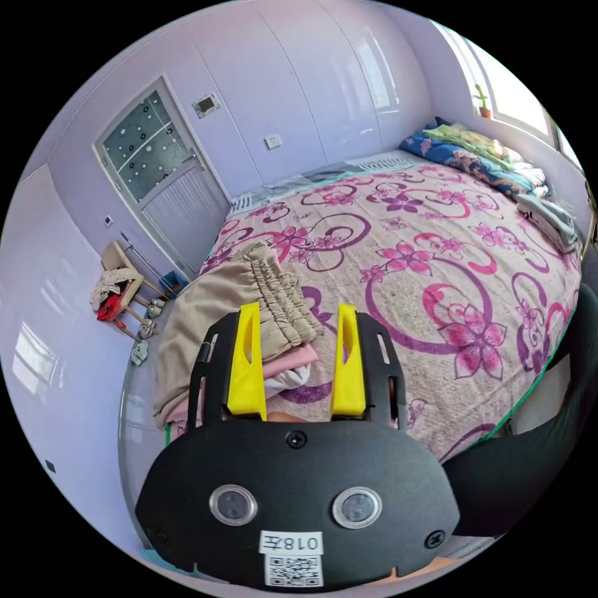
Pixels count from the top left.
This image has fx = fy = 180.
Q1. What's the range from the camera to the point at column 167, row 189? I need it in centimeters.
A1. About 101.0 cm from the camera.

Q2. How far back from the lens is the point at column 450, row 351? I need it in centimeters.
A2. Roughly 18.7 cm from the viewpoint.

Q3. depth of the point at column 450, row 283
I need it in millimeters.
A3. 250 mm.

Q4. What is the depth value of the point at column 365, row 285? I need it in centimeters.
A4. Its depth is about 31.1 cm.

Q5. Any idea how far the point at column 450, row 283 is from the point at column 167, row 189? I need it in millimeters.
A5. 1832 mm

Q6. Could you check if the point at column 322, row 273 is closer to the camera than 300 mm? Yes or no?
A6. no

